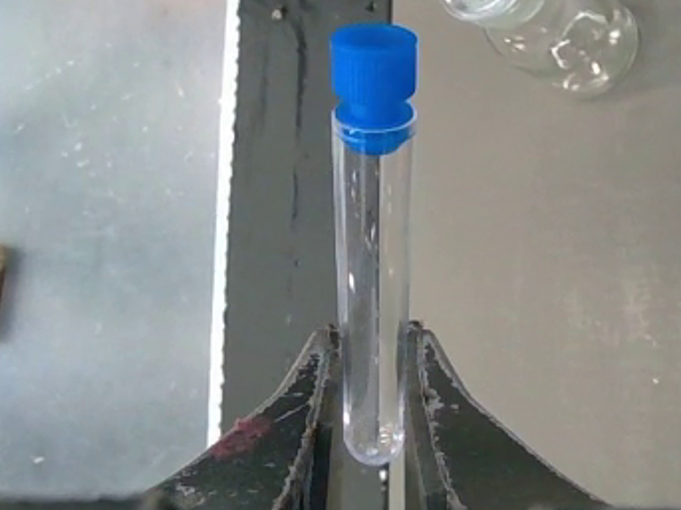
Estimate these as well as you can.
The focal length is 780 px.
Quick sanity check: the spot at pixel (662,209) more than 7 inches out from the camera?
Yes.
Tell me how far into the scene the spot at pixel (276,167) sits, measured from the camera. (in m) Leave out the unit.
0.444
